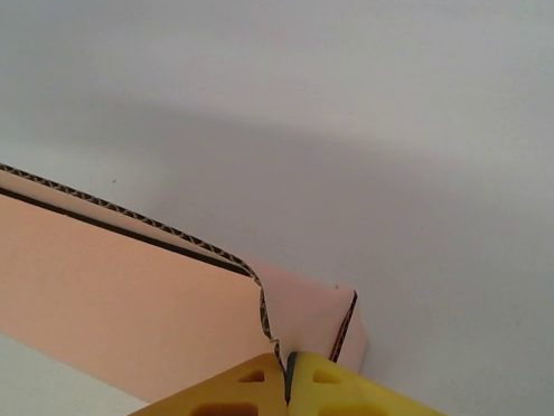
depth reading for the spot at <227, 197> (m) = 0.254
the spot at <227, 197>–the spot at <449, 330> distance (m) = 0.137
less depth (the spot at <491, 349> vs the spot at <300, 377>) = spot at <300, 377>
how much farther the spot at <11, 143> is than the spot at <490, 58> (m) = 0.053
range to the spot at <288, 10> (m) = 0.313
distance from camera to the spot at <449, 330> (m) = 0.197
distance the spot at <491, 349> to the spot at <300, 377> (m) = 0.147
